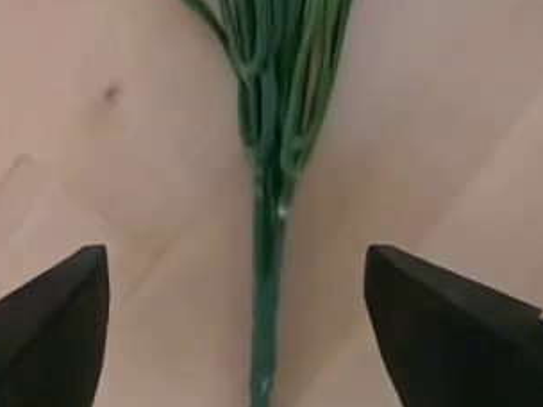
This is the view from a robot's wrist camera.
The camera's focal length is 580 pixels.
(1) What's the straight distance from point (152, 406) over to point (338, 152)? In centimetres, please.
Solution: Looks like 8 centimeters.
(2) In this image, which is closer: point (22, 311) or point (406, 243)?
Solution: That would be point (22, 311).
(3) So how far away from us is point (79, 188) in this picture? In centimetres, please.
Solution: I'd estimate 14 centimeters.
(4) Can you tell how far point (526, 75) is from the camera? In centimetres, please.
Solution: Roughly 14 centimeters.
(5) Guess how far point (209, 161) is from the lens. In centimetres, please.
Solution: I'd say 14 centimeters.
